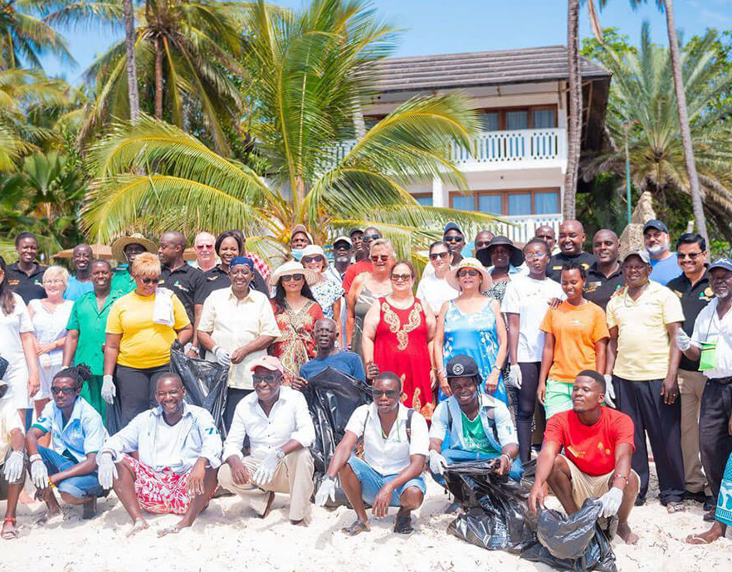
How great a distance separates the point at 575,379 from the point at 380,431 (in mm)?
1386

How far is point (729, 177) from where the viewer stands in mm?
23149

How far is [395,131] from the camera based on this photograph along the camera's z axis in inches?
430

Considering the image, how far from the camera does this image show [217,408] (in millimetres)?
6233

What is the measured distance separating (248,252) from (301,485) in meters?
3.75

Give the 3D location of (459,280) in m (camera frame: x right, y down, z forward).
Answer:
(0.74, -0.05, 6.34)

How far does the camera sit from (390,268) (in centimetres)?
689

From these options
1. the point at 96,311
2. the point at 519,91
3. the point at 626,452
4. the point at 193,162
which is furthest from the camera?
the point at 519,91

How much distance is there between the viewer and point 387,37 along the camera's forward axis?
10.8 meters

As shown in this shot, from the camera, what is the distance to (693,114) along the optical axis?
2448 cm

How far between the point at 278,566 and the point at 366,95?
7.68m

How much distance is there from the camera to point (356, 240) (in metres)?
8.68

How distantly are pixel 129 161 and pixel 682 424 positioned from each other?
7.52 meters

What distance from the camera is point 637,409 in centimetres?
597

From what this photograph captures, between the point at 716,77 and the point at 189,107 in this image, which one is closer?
the point at 189,107

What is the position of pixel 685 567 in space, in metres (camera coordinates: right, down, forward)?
(1.99, 1.75, 5.00)

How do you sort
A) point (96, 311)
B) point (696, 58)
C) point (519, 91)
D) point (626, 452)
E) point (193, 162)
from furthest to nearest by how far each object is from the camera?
point (696, 58) → point (519, 91) → point (193, 162) → point (96, 311) → point (626, 452)

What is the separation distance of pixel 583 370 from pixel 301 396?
2.03m

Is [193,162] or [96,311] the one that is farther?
[193,162]

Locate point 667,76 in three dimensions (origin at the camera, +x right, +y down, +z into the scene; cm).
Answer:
(929, -644, 2453)

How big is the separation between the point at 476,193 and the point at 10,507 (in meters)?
16.3

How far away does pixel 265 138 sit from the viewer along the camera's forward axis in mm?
11088

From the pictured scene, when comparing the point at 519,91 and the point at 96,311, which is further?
the point at 519,91
